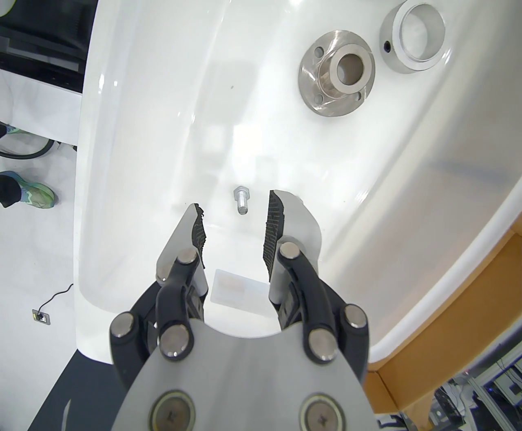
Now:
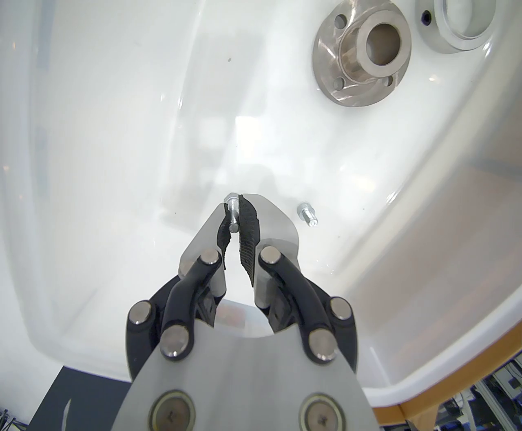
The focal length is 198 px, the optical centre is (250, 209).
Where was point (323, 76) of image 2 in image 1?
[305, 94]
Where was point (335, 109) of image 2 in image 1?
[316, 119]
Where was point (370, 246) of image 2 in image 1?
[352, 235]
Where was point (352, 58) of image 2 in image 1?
[328, 80]
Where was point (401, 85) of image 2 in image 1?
[368, 99]
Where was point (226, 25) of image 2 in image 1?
[229, 55]
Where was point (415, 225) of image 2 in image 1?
[387, 214]
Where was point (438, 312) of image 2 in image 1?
[404, 281]
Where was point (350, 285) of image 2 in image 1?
[336, 271]
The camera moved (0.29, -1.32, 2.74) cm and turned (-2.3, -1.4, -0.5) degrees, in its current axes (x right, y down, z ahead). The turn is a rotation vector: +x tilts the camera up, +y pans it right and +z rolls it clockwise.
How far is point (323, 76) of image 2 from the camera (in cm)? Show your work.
In image 1: (305, 94)
Lens distortion: too large to triangulate
Estimated depth ≈ 10.7 cm
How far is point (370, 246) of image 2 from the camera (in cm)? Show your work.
In image 1: (352, 235)
Lens distortion: small
Without the rotation = (352, 235) rotated by (2.3, 1.4, 0.5) degrees = (358, 228)
Shift in y = 228 - 246 = -18 px
Pixels from centre = 228 - 209 = 19 px
Depth = (focal length × move down - pixels from centre × move ahead) / shift = (198 × (-1.32) - 19 × 2.74) / (-18) = (-261.36 - 52.06) / (-18) = -313.42 / (-18) = 17.4 cm
